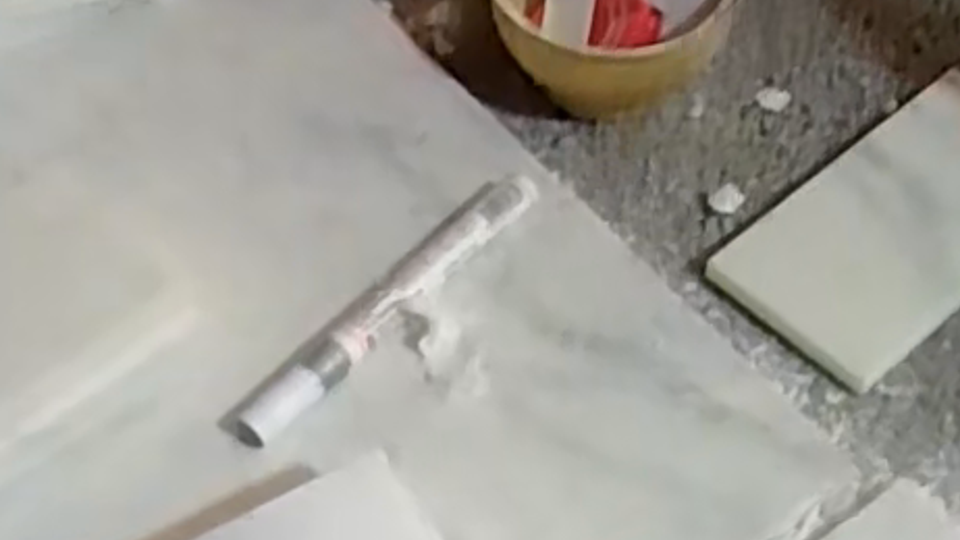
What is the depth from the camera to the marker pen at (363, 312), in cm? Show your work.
Edges: (238, 440), (528, 180)
Actual size parallel to the image plane ≈ 13.8 cm
Size in pixels = sqrt((528 - 238)^2 + (440 - 180)^2) = 389 px
Focal length ≈ 1340 px
Depth = focal length * actual size / size in pixels = 1340 * 13.8 / 389 = 47.5 cm
